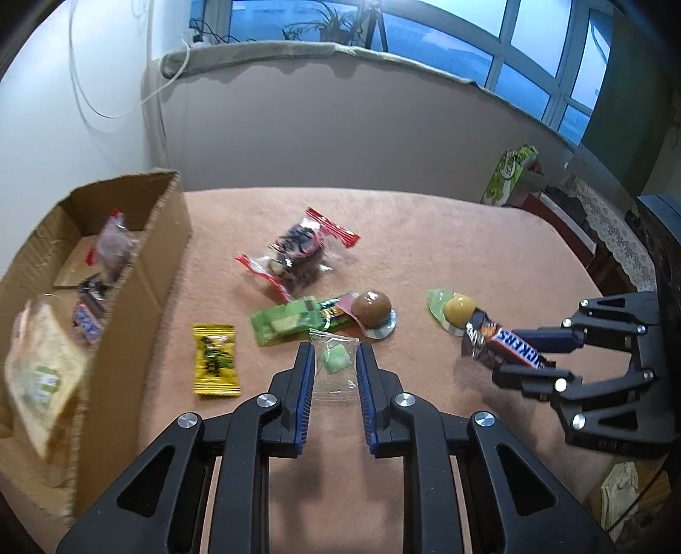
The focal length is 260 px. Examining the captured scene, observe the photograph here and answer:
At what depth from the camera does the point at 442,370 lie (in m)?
0.17

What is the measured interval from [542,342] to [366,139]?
0.68 meters

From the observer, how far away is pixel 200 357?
14.3 cm

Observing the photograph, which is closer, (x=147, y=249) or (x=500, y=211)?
(x=147, y=249)

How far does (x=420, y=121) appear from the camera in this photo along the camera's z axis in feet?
2.02

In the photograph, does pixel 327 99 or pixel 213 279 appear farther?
pixel 327 99

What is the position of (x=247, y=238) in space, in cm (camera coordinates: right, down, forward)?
(-8.0, -4.1, 22.7)

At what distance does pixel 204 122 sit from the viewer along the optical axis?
519 mm

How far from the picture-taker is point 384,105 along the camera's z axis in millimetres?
571

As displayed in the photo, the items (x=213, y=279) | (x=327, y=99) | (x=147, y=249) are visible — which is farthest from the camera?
(x=327, y=99)

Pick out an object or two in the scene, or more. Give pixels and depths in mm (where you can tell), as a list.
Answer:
- green packet [284,324]: 168 mm
- green carton [506,174]: 733 mm
- brown ball candy [374,305]: 179 mm
- yellow packet [215,361]: 144 mm
- cardboard box [141,264]: 124 mm
- green candy [336,368]

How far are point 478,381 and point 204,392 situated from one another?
189mm

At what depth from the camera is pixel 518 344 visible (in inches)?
5.29

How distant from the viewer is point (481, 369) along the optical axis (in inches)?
6.87

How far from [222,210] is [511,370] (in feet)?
0.94

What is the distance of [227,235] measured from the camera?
0.742 feet

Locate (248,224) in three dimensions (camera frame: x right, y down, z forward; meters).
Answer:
(-0.084, -0.057, 0.239)

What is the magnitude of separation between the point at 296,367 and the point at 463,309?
0.496 ft
